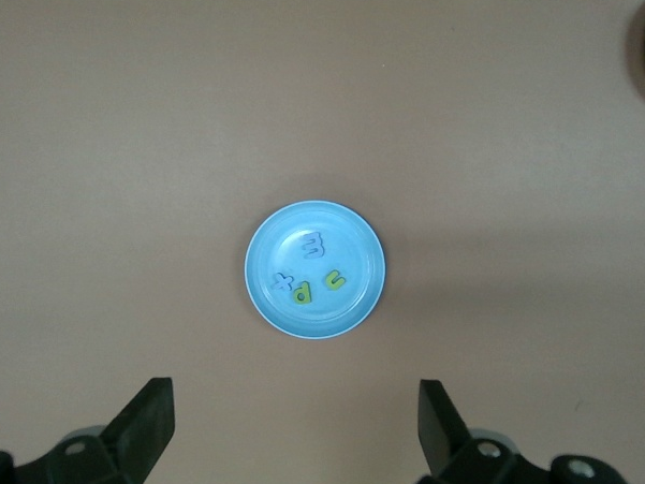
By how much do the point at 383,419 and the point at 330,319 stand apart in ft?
0.606

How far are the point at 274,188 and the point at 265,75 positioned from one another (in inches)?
6.33

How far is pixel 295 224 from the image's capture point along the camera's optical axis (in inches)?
23.87

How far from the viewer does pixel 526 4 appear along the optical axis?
59.3cm

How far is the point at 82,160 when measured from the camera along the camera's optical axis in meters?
0.601

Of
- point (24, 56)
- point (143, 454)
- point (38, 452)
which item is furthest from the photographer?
point (38, 452)

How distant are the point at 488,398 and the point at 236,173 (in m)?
0.517

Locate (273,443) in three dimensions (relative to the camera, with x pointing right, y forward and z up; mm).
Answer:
(-77, 644, -315)

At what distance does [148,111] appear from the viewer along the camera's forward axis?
597mm

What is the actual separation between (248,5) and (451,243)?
0.449 meters

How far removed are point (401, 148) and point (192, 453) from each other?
567 millimetres

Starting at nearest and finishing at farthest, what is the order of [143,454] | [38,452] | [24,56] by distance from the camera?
[143,454]
[24,56]
[38,452]

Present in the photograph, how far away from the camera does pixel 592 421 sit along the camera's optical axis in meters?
0.649

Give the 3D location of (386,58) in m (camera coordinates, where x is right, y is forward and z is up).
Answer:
(0.092, 0.597, 0.263)

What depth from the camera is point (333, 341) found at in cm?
63.1

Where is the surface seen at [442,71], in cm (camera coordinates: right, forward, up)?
(17.3, 60.0, 24.6)

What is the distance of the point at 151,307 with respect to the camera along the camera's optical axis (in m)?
0.622

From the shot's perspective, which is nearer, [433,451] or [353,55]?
[433,451]

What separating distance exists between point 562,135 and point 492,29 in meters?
0.186

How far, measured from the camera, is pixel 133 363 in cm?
62.9

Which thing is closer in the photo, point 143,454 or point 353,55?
point 143,454

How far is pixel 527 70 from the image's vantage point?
1.972 ft

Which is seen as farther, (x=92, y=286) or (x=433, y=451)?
(x=92, y=286)
